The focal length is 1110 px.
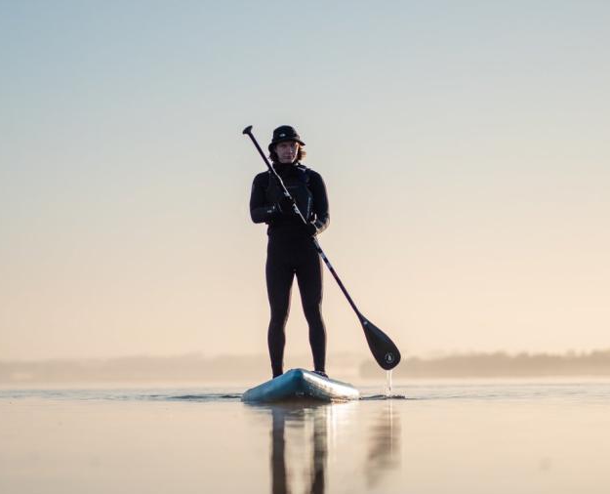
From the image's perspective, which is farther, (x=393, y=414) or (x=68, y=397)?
(x=68, y=397)

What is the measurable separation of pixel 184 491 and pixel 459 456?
1.60 metres

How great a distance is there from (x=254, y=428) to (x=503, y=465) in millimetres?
2559

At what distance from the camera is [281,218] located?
11990mm

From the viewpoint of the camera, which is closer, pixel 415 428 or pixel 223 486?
pixel 223 486

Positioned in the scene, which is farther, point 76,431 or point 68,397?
point 68,397

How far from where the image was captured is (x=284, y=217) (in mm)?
11974

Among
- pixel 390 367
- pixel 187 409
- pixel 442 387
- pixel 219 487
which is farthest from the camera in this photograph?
pixel 442 387

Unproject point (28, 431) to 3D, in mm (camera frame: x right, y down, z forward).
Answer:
(-1794, 1195, 7238)

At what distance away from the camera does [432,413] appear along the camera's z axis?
864cm

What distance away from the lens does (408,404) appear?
407 inches

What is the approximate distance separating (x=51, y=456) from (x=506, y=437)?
7.94 feet

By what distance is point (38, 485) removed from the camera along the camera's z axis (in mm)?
4181

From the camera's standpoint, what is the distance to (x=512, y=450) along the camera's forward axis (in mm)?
5328

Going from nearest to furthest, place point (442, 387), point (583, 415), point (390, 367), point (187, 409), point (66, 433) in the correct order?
point (66, 433)
point (583, 415)
point (187, 409)
point (390, 367)
point (442, 387)

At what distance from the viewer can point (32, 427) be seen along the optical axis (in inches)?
301

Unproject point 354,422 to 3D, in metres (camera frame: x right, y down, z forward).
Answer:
(0.34, 1.20, 7.62)

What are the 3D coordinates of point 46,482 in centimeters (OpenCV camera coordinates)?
(-99, 90, 427)

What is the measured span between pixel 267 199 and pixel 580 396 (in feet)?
12.9

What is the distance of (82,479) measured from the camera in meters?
4.34

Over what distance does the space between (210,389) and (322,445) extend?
11.1 meters

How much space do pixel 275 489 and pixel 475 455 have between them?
150cm

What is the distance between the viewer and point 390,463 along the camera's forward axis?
475cm
